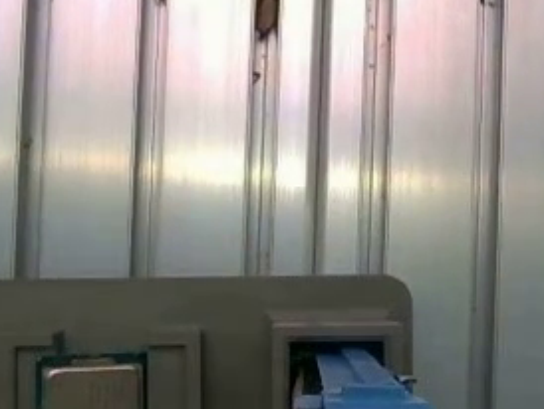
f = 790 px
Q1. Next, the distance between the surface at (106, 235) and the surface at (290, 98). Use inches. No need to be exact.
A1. Straight line: 3 in.

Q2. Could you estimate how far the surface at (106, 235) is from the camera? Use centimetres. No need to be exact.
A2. Roughly 28 cm from the viewpoint.

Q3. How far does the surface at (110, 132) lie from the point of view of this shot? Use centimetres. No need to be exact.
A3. About 28 cm.

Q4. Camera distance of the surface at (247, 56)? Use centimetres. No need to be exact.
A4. Depth: 28 cm.

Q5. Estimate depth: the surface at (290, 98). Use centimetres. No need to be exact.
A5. I'd estimate 28 cm.

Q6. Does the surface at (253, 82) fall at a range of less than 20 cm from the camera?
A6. Nope

